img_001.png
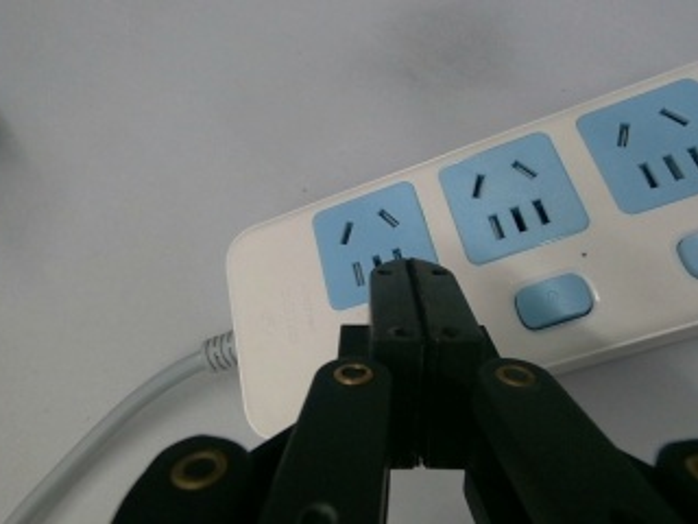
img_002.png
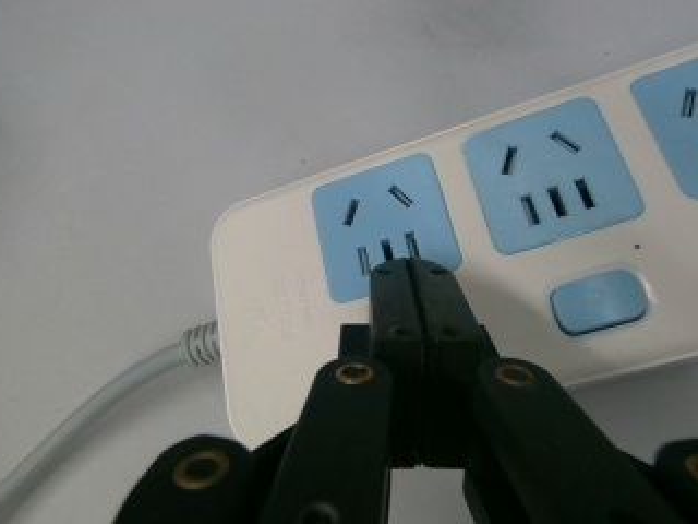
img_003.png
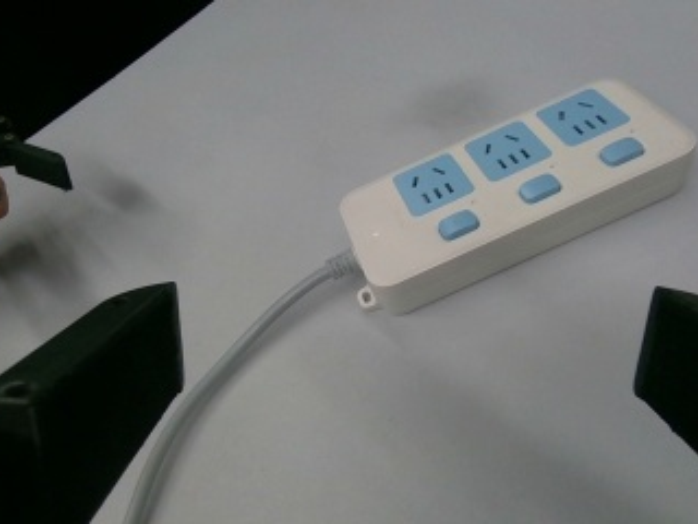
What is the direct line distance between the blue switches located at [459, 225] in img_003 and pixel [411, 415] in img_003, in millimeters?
89 millimeters.
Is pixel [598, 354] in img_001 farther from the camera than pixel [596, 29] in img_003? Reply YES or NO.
NO.
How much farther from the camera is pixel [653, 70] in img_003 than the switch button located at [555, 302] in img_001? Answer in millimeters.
159 millimeters.
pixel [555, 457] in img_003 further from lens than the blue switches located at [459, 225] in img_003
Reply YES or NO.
NO.
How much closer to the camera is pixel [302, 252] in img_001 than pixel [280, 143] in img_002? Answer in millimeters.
26 millimeters.
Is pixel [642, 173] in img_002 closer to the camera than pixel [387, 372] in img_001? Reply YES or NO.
NO.
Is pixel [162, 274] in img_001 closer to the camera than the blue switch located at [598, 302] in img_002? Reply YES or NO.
NO.
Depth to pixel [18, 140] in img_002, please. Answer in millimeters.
227 millimeters.
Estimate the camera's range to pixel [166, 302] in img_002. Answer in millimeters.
172 millimeters.
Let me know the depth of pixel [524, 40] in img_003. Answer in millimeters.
338 millimeters.
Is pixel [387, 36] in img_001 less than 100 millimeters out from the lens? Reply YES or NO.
NO.
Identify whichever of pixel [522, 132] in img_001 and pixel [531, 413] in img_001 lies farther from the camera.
Pixel [522, 132] in img_001.
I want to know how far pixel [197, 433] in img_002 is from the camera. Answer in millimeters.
152 millimeters.
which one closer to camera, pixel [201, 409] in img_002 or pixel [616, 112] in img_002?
Pixel [616, 112] in img_002.
